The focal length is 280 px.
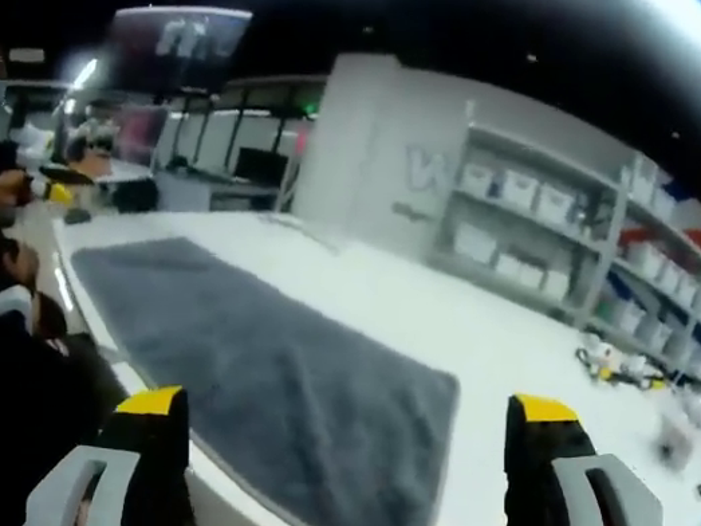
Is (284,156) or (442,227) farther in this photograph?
(284,156)

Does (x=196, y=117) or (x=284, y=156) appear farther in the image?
(x=196, y=117)

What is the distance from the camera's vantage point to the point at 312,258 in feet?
2.77

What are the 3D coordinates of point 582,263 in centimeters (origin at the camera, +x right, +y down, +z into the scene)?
(235.3, -0.4, 217.6)

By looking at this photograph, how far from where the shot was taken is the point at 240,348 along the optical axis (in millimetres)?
336

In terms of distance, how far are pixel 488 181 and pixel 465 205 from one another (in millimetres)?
515

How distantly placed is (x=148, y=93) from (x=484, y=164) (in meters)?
2.71

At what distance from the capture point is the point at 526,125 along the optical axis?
88.69 inches

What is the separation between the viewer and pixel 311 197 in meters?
3.05

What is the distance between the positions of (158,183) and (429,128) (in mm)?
2945

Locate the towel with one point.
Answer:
(268,376)

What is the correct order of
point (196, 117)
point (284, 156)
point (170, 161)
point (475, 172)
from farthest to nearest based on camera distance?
1. point (196, 117)
2. point (284, 156)
3. point (170, 161)
4. point (475, 172)

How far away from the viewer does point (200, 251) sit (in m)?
0.61

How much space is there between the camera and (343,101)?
9.074 ft

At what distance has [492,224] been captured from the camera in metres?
2.55

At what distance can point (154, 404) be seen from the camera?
0.249 feet

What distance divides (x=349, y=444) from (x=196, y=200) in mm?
2647

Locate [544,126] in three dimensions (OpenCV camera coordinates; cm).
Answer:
(200.0, -139.2, 216.5)
